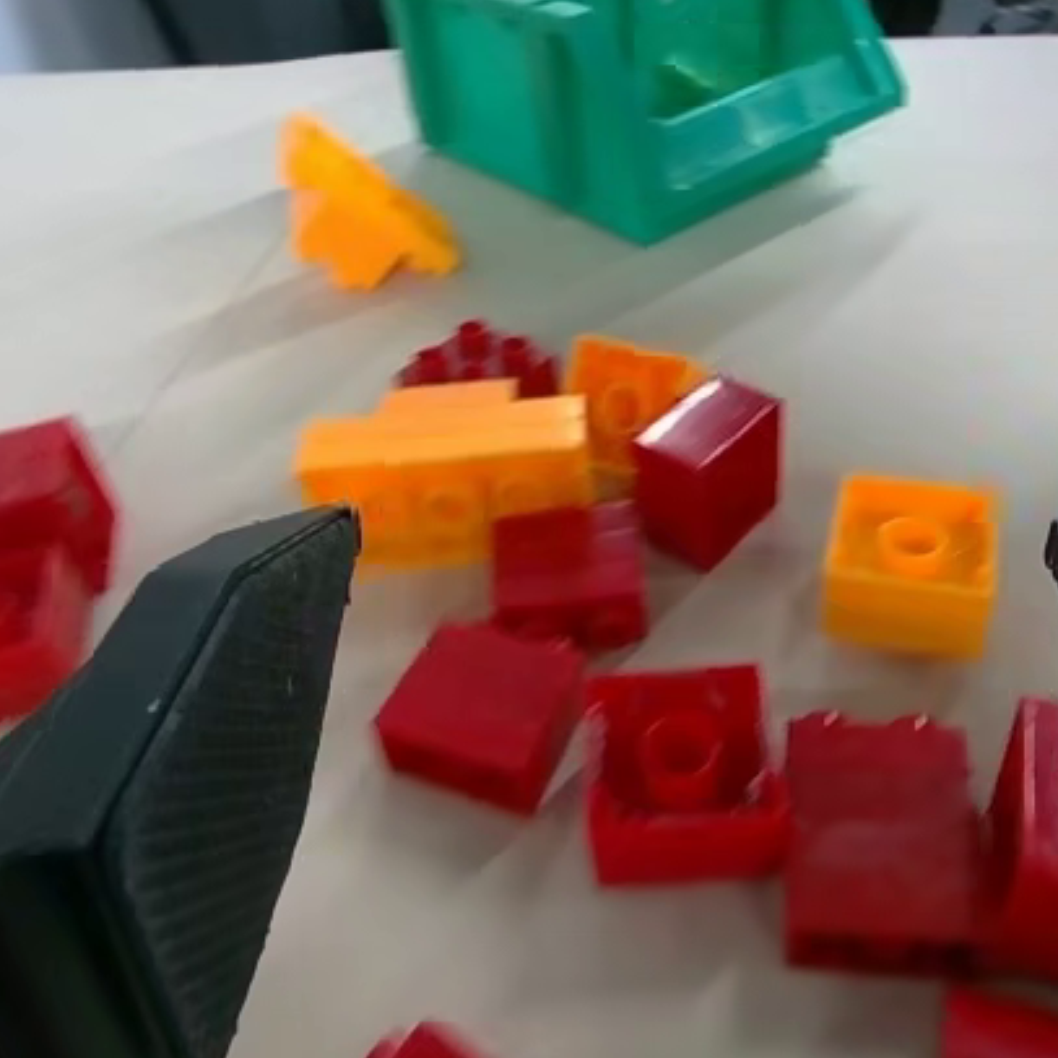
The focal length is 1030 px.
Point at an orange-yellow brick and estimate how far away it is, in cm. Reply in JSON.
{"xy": [913, 544], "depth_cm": 22.5}
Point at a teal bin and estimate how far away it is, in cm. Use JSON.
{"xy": [643, 102], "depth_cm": 36.5}
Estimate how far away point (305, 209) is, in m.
0.378
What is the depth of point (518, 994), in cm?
16.8
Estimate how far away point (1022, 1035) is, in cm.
14.9
